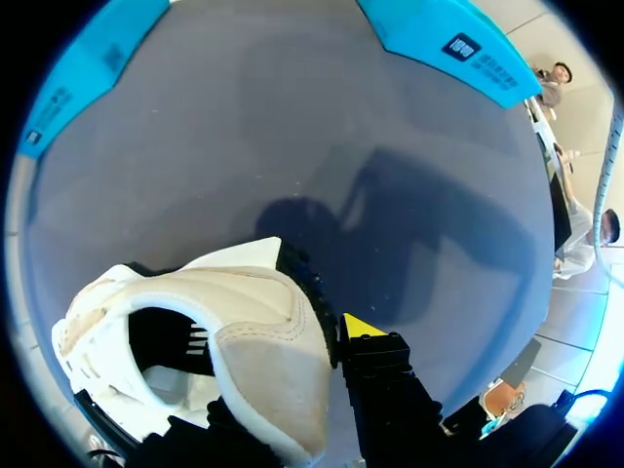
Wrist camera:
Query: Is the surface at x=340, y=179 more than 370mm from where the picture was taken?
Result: No
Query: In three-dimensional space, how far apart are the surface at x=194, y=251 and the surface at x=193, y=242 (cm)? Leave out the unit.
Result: 0.8
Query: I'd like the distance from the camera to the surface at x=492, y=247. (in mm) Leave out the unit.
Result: 235
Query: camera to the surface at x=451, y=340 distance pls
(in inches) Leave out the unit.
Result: 8.6
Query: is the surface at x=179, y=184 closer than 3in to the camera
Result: No
